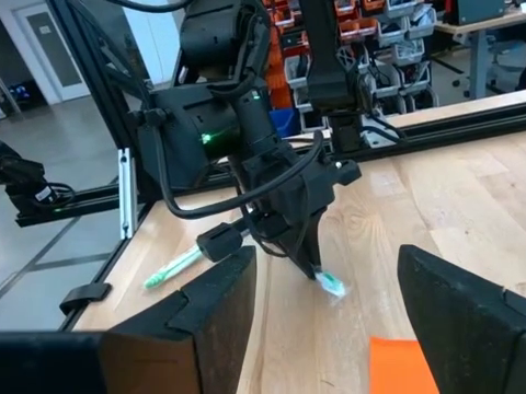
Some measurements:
I need the offset from my fingertips to the brush at 330,285 along my own left/right, up/down and forward/back axes. Measure in cm. Roughly is fine. Leave out the unit. Use signs: + is right and up and forward.
3, -16, 22
How far left or right should I steer the arm to line up with the handle at 169,268, in cm? Roughly is fine. Leave out the unit. Use signs: + is right.
-16
would 50 cm of forward travel leave the gripper short of the handle at 169,268
No
Camera frame question: should the TCP go up or down to point at the handle at 169,268?
down
